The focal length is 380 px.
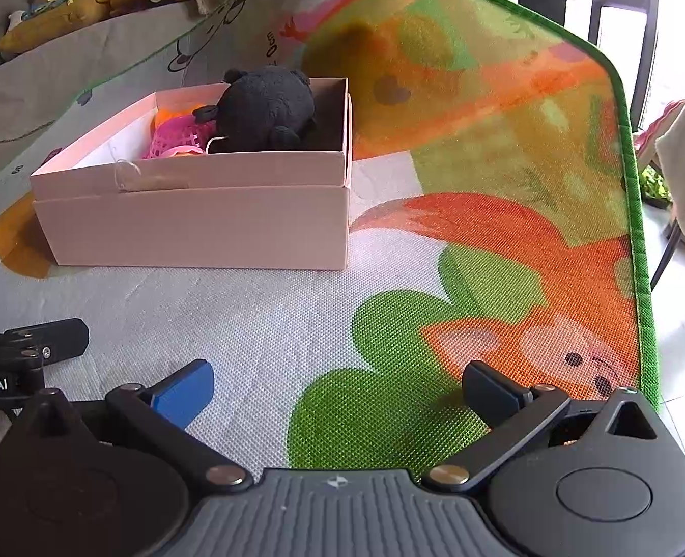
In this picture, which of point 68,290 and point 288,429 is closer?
point 288,429

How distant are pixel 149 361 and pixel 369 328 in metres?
0.099

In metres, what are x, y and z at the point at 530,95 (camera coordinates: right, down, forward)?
(0.165, -0.158, 0.275)

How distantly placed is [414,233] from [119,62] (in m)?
1.074

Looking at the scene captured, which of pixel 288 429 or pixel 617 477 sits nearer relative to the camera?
pixel 617 477

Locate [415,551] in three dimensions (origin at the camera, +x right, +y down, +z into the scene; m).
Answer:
(0.010, 0.036, 0.040)

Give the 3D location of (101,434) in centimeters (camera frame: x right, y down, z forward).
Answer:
(-6.0, 3.9, 7.4)

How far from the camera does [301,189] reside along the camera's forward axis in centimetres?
16.9

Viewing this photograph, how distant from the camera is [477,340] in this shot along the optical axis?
0.159 metres

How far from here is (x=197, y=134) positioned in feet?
0.829

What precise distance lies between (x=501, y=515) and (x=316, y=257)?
0.158m

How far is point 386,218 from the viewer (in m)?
0.234

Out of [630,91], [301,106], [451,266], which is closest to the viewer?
[451,266]

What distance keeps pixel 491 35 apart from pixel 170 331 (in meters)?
0.373

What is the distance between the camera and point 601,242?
0.634 ft

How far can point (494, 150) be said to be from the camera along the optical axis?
0.267m

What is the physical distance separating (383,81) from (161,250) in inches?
10.70

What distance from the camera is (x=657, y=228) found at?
1351 mm

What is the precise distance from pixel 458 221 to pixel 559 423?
170mm

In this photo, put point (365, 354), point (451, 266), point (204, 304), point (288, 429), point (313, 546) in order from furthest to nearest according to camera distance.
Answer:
point (451, 266) → point (204, 304) → point (365, 354) → point (288, 429) → point (313, 546)

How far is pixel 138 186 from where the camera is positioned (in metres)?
0.169

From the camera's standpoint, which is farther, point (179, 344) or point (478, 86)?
point (478, 86)

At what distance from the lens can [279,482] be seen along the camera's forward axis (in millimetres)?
54
